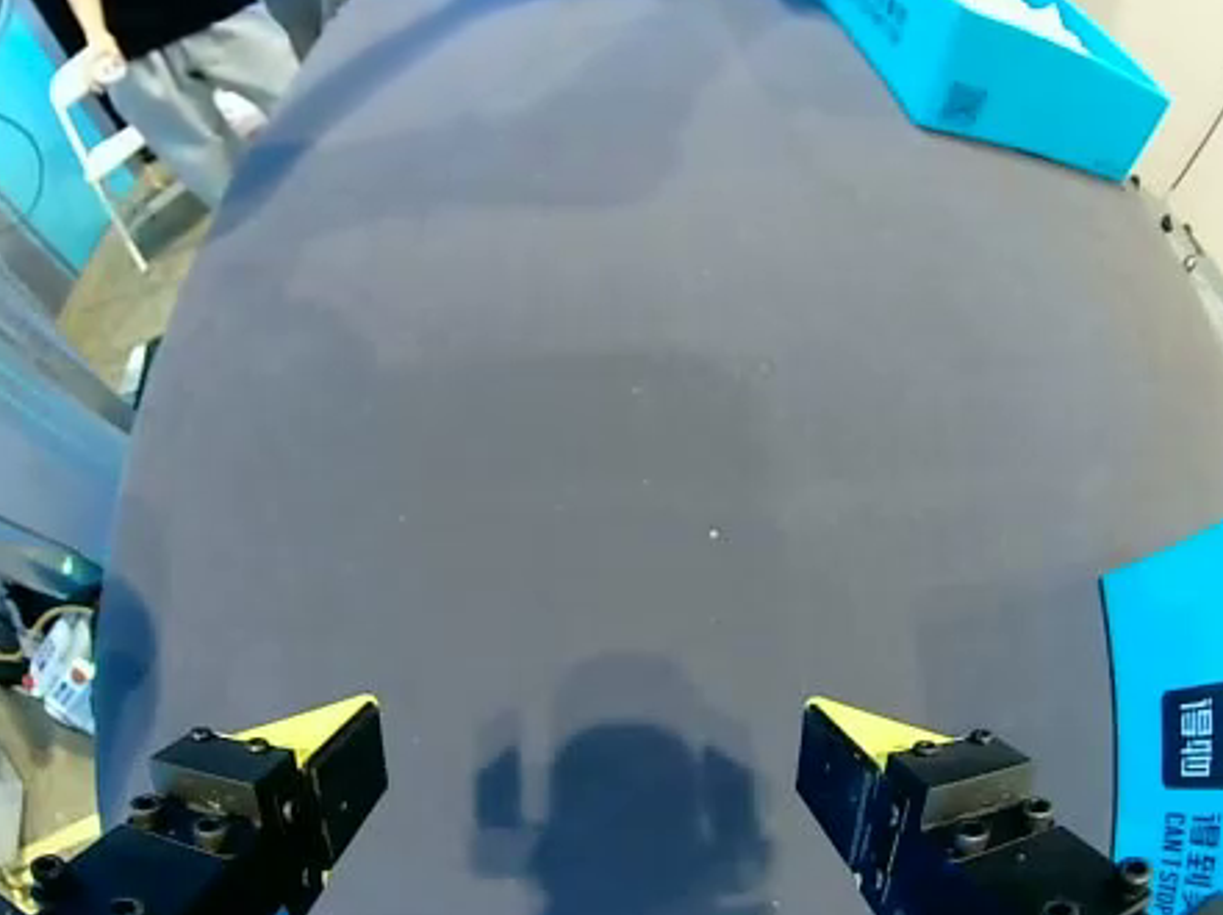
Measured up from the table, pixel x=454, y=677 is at 0 in.
